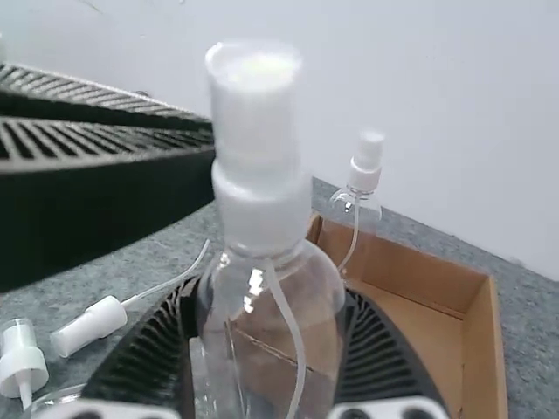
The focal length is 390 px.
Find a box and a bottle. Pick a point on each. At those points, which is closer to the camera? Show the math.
Box: pixel (441, 303), depth ≈ 33.6 cm
Bottle: pixel (354, 209), depth ≈ 29.0 cm
Compare the depths: 29.0 < 33.6
Closer: bottle
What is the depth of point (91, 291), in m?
0.30
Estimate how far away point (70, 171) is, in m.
0.06
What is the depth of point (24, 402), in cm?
21.2
